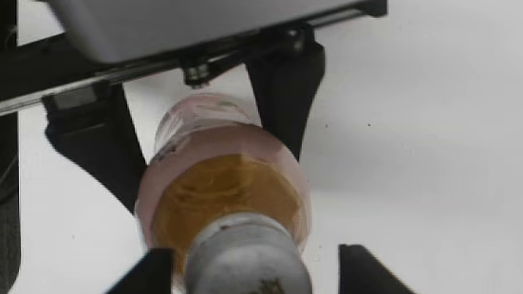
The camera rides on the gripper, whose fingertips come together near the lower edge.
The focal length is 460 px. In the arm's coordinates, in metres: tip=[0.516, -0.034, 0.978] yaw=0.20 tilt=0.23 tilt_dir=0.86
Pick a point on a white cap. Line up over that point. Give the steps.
White cap: at (247, 291)
Going straight down, the gripper lands at: (258, 282)
Offset right in the picture ≈ -0.006 m
Offset up in the picture ≈ 0.007 m
Picture right, in the arm's axes = (cos(yaw), sin(yaw)) = (cos(0.20), sin(0.20)) = (0.980, 0.199)
Picture up, in the arm's axes = (-sin(yaw), cos(yaw)) = (-0.199, 0.980)
Move = offset right × picture right + offset up × picture up = -0.006 × (0.980, 0.199) + 0.007 × (-0.199, 0.980) = (-0.007, 0.006) m
Goal = tip + move = (0.516, -0.034) + (-0.007, 0.006) = (0.509, -0.028) m
Length of the move = √((-0.007)² + 0.006²) = 0.009 m
Lined up before moving (within 0.02 m)? 0.009 < 0.02, so yes
